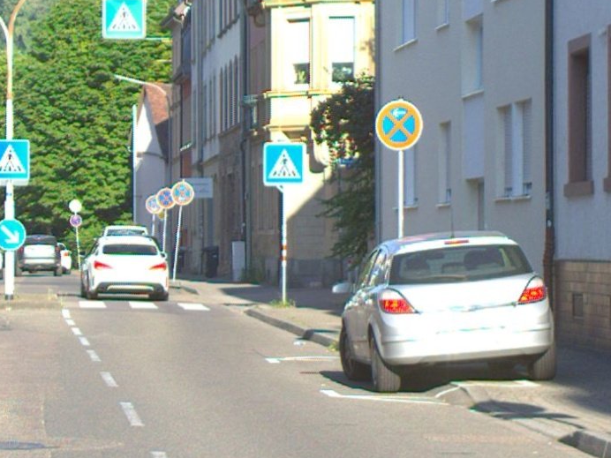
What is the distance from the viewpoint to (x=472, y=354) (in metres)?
28.0

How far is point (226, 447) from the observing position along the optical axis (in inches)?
810

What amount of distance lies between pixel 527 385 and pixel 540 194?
1292 centimetres

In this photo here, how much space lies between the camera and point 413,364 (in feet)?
93.4

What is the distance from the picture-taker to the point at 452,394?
93.7 feet

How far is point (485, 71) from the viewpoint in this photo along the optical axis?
45.8m

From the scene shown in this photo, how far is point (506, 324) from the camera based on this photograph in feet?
92.1

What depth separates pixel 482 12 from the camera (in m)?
45.9

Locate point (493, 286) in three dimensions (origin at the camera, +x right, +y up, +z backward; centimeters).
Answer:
(173, -53, -2820)

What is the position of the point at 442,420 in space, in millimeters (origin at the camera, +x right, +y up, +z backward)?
(1102, -1538, -24550)

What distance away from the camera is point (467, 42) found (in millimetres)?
47619

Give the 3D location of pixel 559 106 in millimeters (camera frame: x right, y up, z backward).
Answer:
(3272, 1574, -39411)

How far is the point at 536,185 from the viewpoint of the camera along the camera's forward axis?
41545mm
